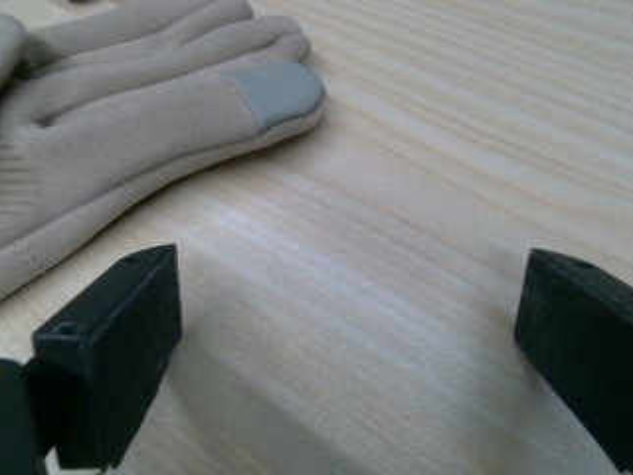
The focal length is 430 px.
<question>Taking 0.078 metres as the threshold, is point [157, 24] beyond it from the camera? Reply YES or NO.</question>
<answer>YES.</answer>
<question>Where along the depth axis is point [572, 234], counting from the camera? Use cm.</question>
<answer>The camera is 11.8 centimetres from point [572, 234].</answer>
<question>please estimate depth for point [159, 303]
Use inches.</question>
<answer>It's 3.0 inches away.</answer>
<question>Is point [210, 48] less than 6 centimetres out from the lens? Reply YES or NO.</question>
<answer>NO.</answer>
